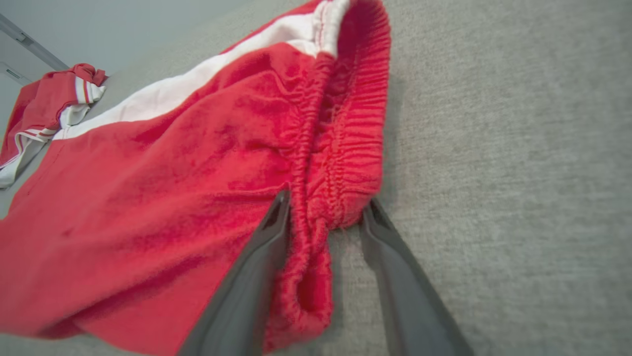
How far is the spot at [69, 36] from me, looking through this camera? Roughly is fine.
around 65 centimetres
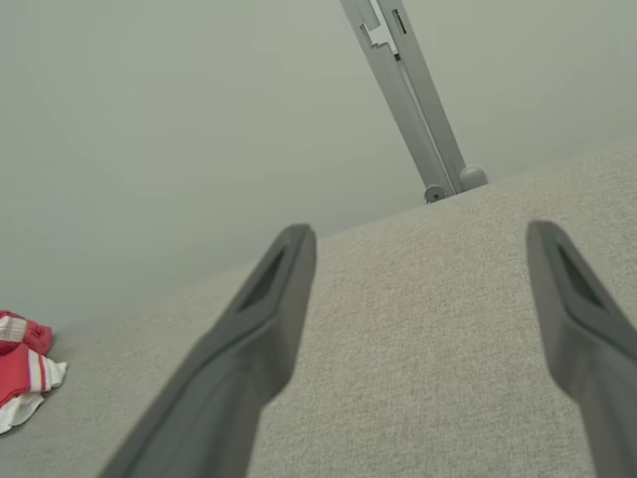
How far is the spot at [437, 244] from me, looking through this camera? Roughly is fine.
around 41 centimetres
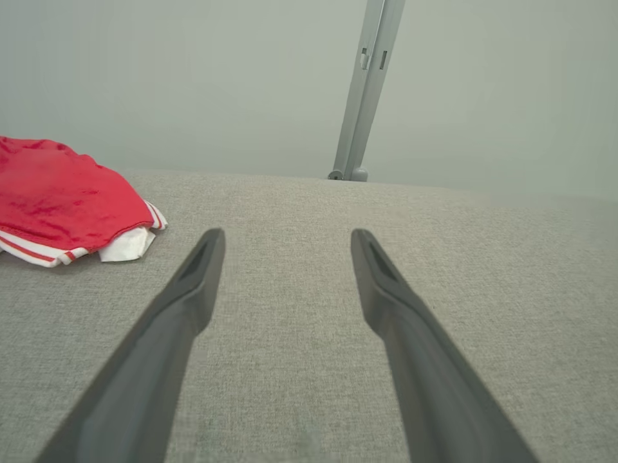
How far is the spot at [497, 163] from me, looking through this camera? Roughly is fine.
around 77 centimetres
